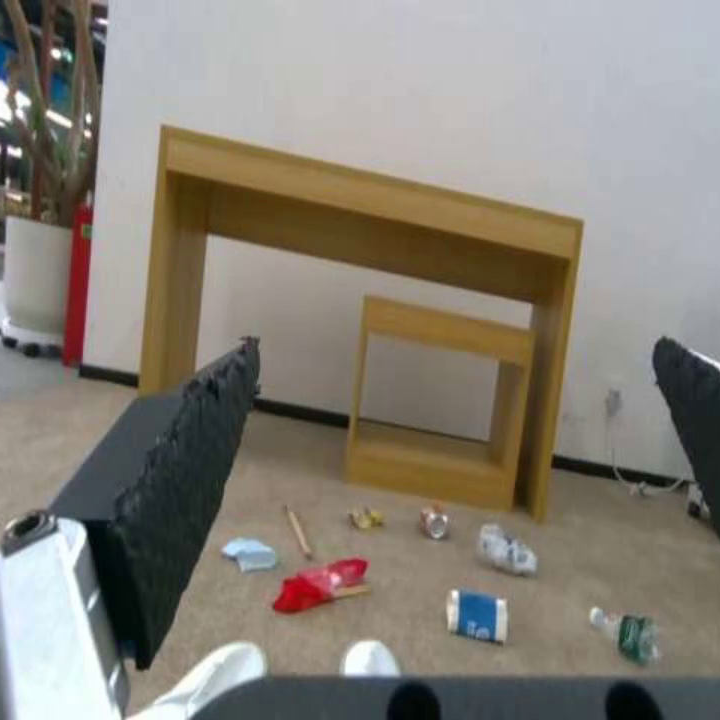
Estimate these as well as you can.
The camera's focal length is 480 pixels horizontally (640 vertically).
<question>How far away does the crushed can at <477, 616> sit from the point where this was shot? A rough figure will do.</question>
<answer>About 38 in.</answer>
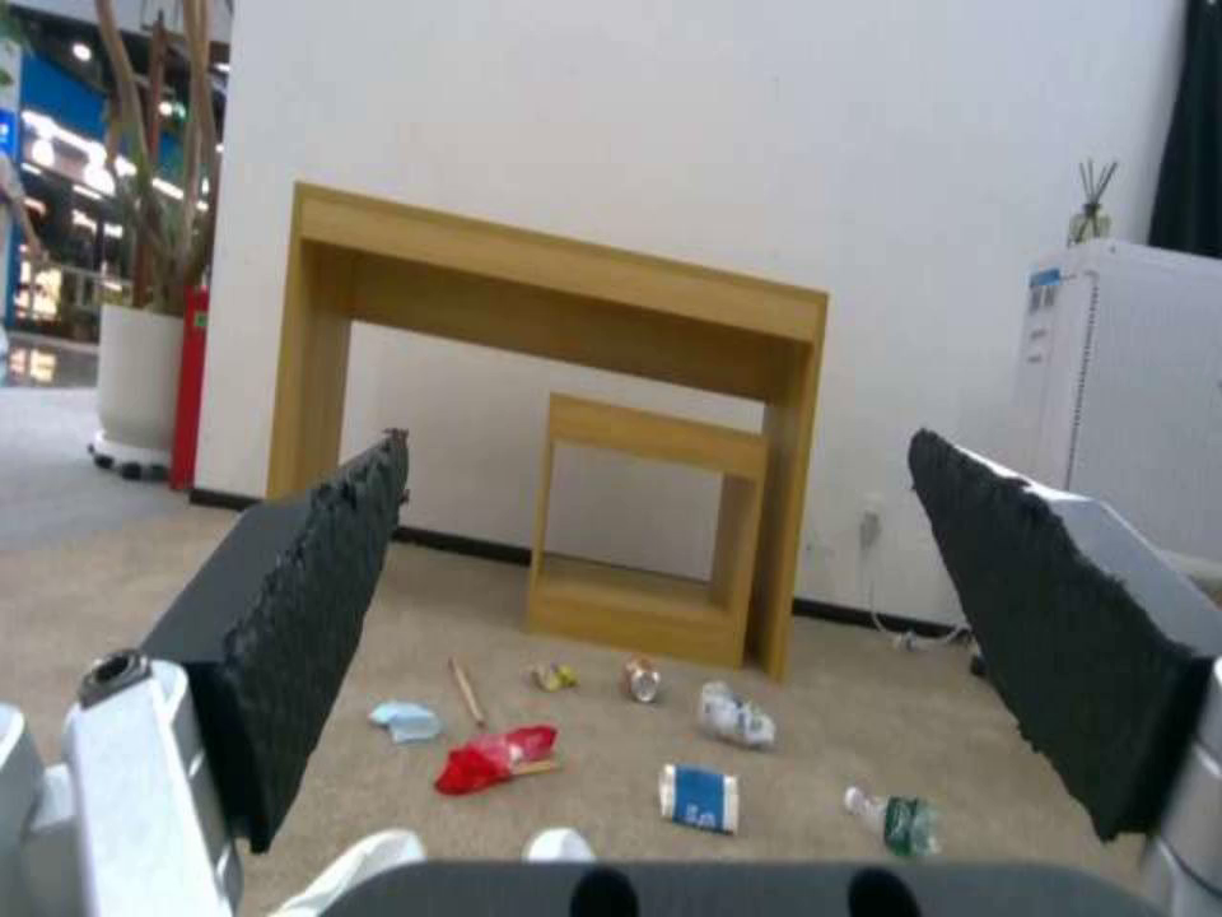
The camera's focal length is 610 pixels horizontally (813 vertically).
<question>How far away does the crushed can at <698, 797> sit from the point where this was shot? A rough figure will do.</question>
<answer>About 37 in.</answer>
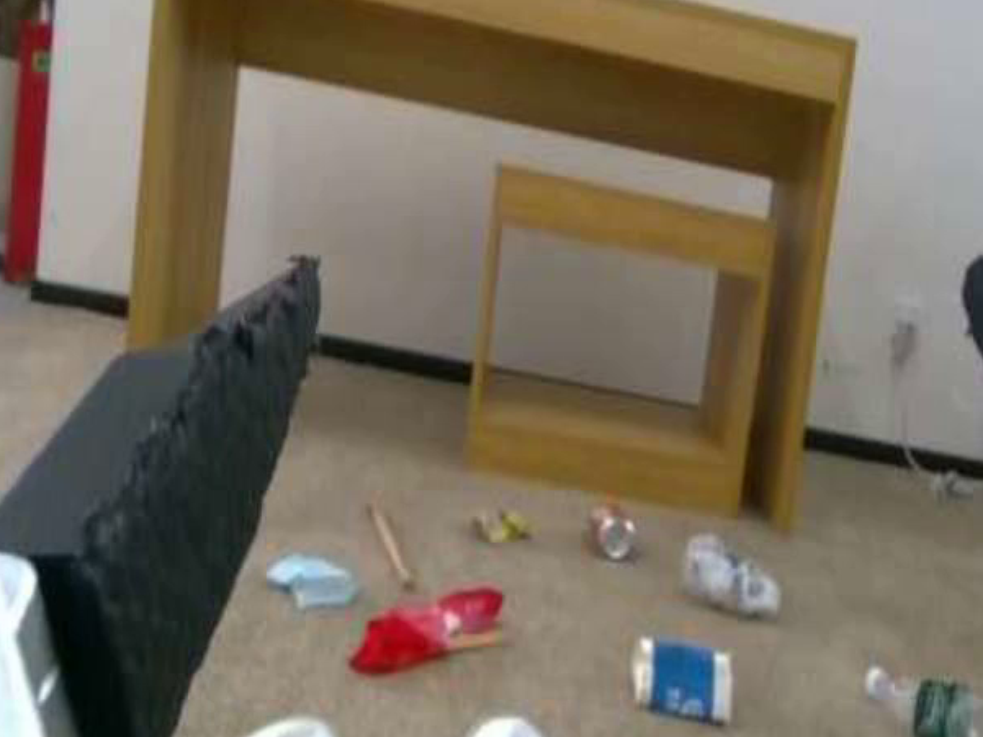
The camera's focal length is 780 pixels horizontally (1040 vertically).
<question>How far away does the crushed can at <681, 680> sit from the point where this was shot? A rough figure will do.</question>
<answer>About 38 in.</answer>
